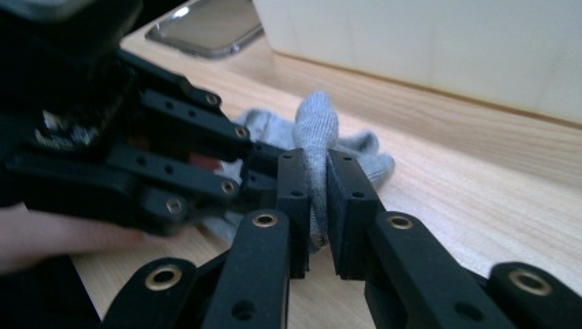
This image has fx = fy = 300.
What's the range from the camera to the spot at [336, 89] (centimetres)? 22.5 cm
Is it the spot at [40, 92] or the spot at [177, 263] that's closer to the camera? the spot at [177, 263]
What's the distance to the spot at [483, 209] from the camera position (centimetres)? 13.6 cm
What depth would a depth sensor at the camera report for the spot at [295, 302] (centimetres)? 13.0 cm
The spot at [40, 92] and the spot at [25, 280]: distance (centimetres)? 14.8 cm
From this vantage point, how far off is the spot at [25, 280] (centimetres)? 17.6 cm
From the camera's point of view, is the spot at [364, 108] more than 10 cm away? yes
